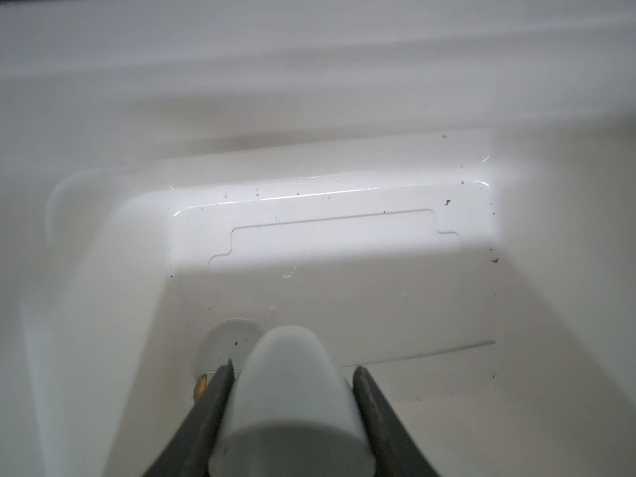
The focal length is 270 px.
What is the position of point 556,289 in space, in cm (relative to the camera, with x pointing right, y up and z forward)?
(17.6, -3.5, 21.7)

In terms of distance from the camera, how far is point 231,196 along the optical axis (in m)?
0.214

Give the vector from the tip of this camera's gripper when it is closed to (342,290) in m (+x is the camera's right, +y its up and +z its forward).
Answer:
(0.028, 0.007, 0.135)

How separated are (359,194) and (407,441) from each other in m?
0.175

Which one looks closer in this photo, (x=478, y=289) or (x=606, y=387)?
(x=606, y=387)

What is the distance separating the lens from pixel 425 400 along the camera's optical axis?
0.252 m

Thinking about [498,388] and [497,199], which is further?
[498,388]

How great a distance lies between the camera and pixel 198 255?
0.709 feet

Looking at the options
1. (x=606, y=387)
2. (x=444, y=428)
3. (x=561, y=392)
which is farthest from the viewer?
(x=444, y=428)

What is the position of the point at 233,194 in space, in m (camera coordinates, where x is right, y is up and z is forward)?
(-0.071, 0.034, 0.214)

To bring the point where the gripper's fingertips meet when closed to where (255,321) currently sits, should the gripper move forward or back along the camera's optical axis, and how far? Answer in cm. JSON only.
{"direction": "forward", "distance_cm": 13.1}

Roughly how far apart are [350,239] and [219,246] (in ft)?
0.359

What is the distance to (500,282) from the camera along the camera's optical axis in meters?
0.248

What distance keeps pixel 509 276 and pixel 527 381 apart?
0.081m

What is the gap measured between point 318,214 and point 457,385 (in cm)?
19.0

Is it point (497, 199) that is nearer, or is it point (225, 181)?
point (225, 181)

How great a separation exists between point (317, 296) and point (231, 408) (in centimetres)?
15.5

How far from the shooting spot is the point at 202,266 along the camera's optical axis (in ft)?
0.713

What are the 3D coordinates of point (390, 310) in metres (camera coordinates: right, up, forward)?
(0.060, -0.057, 0.237)

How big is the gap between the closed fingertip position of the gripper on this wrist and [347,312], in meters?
0.142

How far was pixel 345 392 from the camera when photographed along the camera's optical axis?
89 mm

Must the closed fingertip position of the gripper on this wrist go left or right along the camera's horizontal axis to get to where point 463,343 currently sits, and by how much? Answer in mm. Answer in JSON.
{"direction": "right", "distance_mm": 135}

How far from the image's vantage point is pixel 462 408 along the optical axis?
0.845 ft

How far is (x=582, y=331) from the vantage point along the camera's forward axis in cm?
20.1

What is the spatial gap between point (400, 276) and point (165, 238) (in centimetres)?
19.9

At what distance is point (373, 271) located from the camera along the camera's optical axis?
0.232 meters

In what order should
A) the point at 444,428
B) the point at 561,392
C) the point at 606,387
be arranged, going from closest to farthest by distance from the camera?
the point at 606,387, the point at 561,392, the point at 444,428
